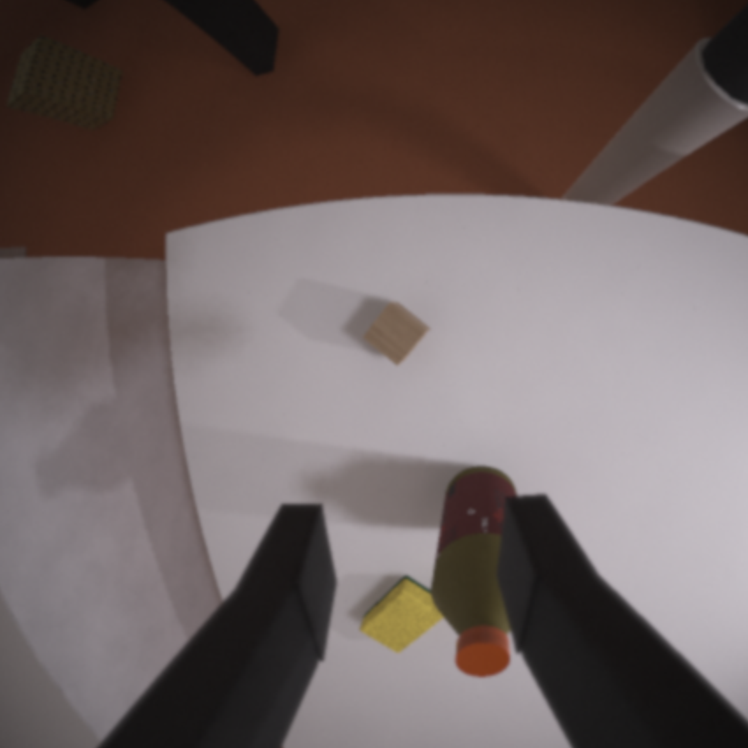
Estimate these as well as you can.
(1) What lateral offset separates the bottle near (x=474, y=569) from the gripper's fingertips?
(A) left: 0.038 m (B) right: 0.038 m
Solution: B
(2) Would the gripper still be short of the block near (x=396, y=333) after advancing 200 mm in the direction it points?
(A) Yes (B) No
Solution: A
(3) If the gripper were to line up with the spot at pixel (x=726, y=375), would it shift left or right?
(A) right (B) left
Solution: A
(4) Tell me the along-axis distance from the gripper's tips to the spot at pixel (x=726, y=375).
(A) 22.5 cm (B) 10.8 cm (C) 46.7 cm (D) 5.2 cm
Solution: A
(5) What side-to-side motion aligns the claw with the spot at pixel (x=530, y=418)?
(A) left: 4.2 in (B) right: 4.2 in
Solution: B
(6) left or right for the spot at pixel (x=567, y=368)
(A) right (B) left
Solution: A
